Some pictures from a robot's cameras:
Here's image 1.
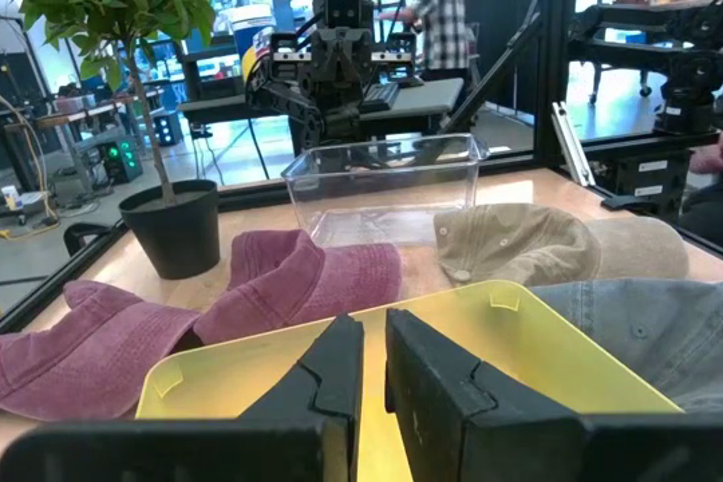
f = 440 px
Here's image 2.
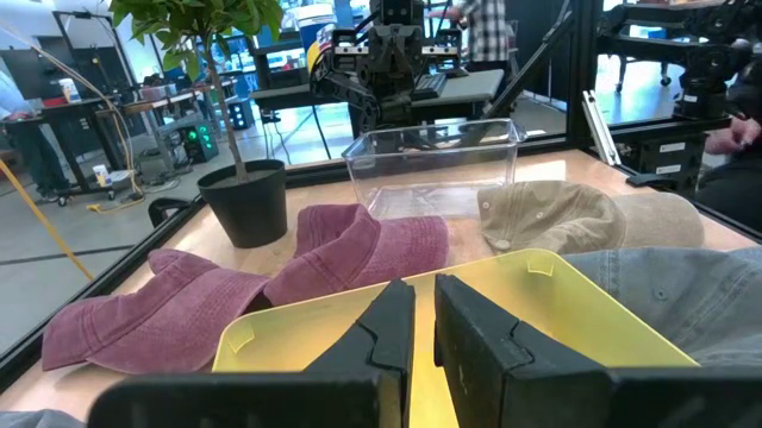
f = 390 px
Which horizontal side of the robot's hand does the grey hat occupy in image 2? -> right
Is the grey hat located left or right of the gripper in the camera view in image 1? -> right
